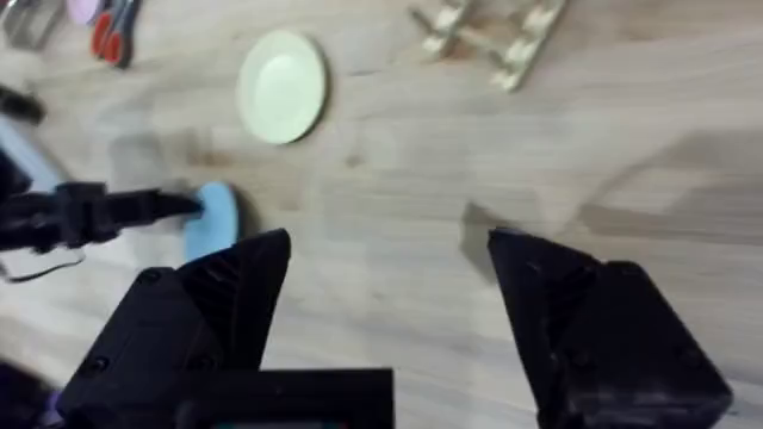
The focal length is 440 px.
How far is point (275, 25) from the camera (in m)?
0.460
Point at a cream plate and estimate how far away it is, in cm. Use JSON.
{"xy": [281, 76], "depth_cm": 45.2}
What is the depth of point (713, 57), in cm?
28.4
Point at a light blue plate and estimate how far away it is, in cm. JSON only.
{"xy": [210, 231], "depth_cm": 50.1}
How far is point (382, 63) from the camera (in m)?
0.401
